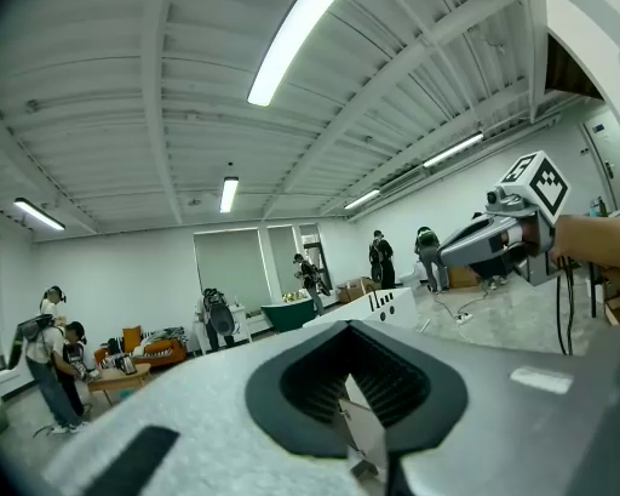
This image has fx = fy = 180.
| measured depth of point (483, 341) | 125 centimeters |
| distance between point (425, 325) and point (231, 290) | 409 centimeters |
| nearest to cam (point (231, 290)|point (425, 325)) | Point (425, 325) |
| depth separation point (277, 288) to point (361, 237) | 96 centimeters |
| measured depth of point (274, 249) | 495 centimeters |
